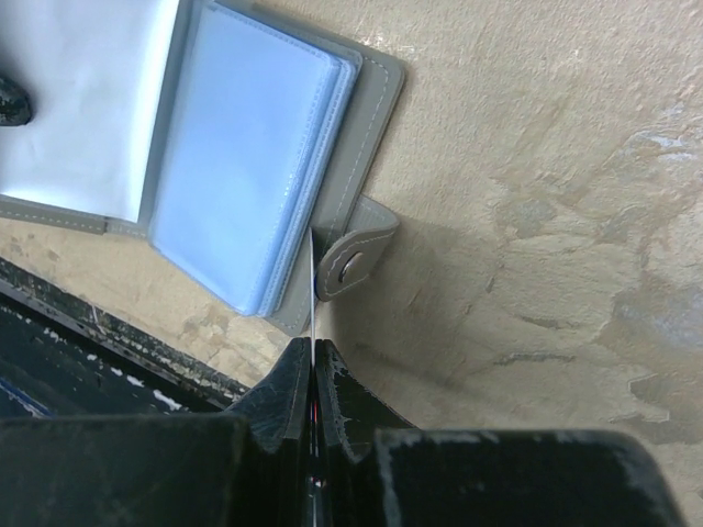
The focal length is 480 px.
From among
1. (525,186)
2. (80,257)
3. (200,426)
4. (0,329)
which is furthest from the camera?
(0,329)

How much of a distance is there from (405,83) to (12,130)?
5.40 inches

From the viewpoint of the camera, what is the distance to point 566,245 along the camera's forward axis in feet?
0.445

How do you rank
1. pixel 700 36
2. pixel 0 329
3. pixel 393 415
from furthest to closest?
1. pixel 0 329
2. pixel 700 36
3. pixel 393 415

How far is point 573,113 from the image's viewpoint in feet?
0.416

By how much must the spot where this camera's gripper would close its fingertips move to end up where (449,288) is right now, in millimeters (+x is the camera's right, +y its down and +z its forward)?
(43, -20, 7)

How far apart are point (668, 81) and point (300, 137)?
0.313 feet

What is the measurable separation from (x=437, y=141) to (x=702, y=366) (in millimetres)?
93

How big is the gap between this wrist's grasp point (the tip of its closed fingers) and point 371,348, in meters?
0.032

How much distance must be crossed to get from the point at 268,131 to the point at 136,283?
0.117 meters

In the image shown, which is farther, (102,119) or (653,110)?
(102,119)

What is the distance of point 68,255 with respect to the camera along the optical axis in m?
0.243

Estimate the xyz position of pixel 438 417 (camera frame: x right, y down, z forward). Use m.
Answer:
(0.030, 0.054, 0.169)

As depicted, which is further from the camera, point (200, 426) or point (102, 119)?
point (102, 119)

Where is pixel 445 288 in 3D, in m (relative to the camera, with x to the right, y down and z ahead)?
(0.030, 0.008, 0.155)

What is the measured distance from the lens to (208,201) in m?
0.170

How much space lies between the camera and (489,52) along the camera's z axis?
13.1cm

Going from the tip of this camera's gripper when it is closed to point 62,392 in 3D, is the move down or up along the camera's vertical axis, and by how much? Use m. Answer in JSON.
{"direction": "down", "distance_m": 0.050}

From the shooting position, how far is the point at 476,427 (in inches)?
6.64

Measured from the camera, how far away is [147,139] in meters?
0.177

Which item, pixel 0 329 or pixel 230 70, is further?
pixel 0 329

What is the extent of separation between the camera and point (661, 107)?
0.118 meters

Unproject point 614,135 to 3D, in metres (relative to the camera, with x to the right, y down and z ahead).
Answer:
(0.066, -0.032, 0.124)

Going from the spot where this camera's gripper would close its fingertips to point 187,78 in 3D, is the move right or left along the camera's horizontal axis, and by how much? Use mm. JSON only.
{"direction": "left", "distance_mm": 45}

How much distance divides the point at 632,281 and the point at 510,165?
0.045m

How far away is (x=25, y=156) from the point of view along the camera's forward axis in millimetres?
166
